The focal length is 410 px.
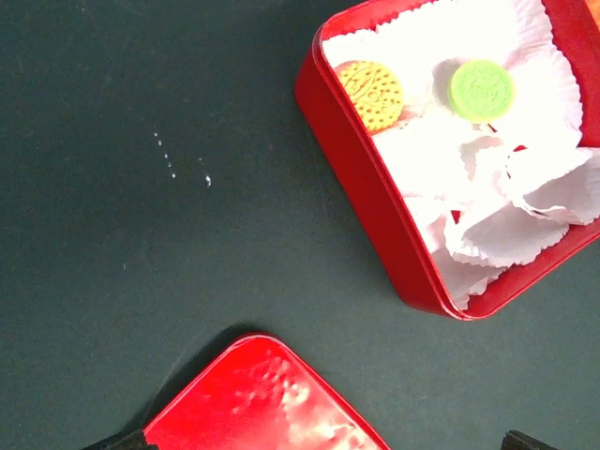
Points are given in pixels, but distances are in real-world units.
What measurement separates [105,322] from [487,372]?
0.25m

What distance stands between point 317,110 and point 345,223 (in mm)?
73

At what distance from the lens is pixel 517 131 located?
280mm

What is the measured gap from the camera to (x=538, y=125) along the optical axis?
28.0cm

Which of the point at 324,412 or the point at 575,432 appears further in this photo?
the point at 575,432

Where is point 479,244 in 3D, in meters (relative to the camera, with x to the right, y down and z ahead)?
(0.117, 0.012, 0.259)

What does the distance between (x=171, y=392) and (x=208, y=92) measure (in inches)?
7.06

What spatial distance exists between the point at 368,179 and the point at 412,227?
37 millimetres

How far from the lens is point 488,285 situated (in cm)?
24.5

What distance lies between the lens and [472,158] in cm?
26.4

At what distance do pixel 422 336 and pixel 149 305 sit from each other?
0.566 ft

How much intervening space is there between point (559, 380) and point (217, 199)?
27.3 cm

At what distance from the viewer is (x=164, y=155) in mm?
247

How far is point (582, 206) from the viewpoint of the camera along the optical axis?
0.880ft

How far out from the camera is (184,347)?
9.42 inches

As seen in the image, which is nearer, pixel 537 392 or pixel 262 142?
pixel 262 142

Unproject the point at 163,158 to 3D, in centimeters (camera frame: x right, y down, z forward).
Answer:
(-8.1, -3.9, 24.7)

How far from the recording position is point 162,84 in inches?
9.86

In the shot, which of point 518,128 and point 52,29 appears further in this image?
point 518,128

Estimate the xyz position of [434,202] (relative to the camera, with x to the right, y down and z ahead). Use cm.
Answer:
(8.6, -1.4, 25.6)

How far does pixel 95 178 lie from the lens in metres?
0.24
